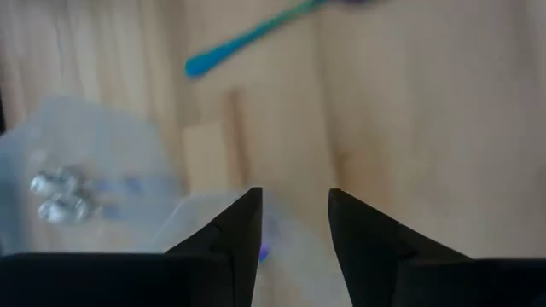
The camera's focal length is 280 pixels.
> How far does the camera sit from the point at <136, 93>?
26.4cm.
> Seen from the camera, which is farther off, the point at <113, 235> or the point at <479, 277>?
The point at <113, 235>.
> Find the depth of the point at <225, 206>.
24.6cm.
> Estimate depth: the point at <514, 195>.
18.6cm.
> Checking: how far is the point at <113, 235> from the point at <225, 206>?
13.1cm.
> What's the range from the camera to the point at <153, 148>?
26.2cm.
> Give me the depth of the point at <392, 145>.
20.5cm.
